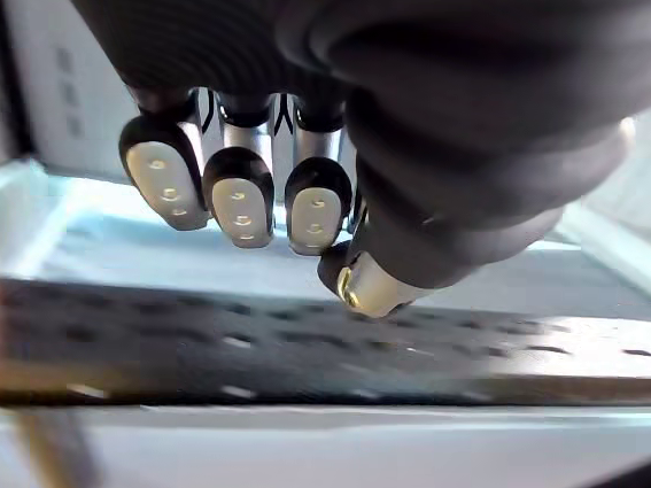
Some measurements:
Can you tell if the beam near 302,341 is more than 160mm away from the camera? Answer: no
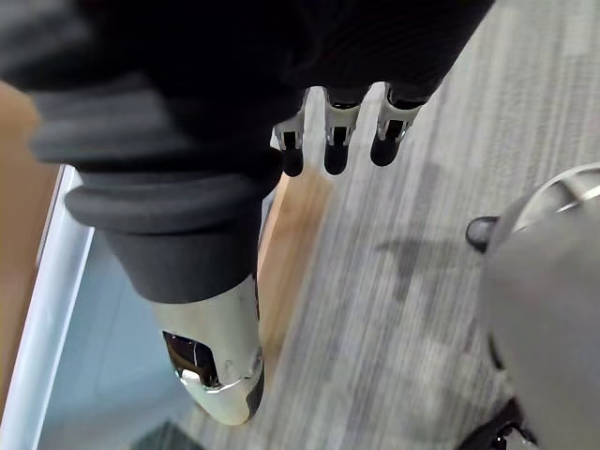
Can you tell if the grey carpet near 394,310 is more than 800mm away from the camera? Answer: no
